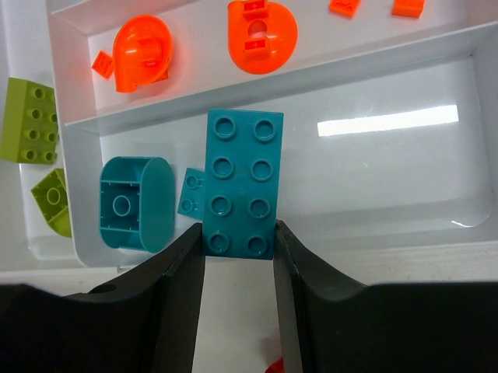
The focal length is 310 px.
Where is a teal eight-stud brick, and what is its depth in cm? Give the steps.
Position in the image: (241, 175)
Edges: (236, 257), (246, 111)
Size in the image = √((246 − 236)² + (257 − 111)²) = 146 px
Physical size ≈ 6.0 cm
Distance = focal length × physical size ÷ size in the image = 310 × 6.0 ÷ 146 = 12.7 cm
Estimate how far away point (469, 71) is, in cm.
17.1
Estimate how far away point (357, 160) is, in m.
0.19
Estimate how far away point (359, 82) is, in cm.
18.8
